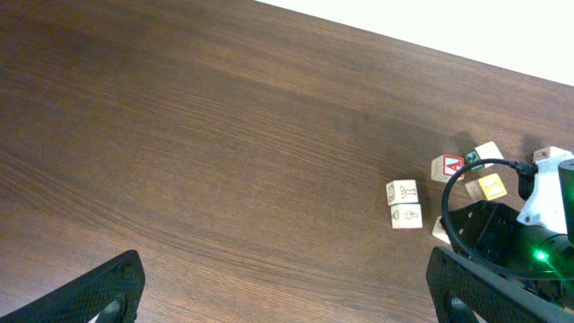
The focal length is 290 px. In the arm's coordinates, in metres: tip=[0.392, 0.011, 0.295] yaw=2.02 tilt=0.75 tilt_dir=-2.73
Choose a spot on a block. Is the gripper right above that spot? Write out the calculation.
Block: pixel (401, 192)
Where the gripper would land: (277, 254)
Error right in the picture: about 0.162 m
Error up in the picture: about 0.080 m
Picture right, in the arm's axes = (cos(yaw), sin(yaw)) = (cos(2.02), sin(2.02)) = (-0.434, 0.901)
Picture up, in the arm's axes = (-sin(yaw), cos(yaw)) = (-0.901, -0.434)
Move = error right * picture right + error up * picture up = 0.162 * (-0.434, 0.901) + 0.080 * (-0.901, -0.434) = (-0.142, 0.111) m
Goal = tip + move = (0.392, 0.011) + (-0.142, 0.111) = (0.250, 0.122) m
Distance to move = sqrt((-0.142)^2 + 0.111^2) = 0.180 m
Lined up (within 0.02 m)? 0.180 >= 0.02, so no
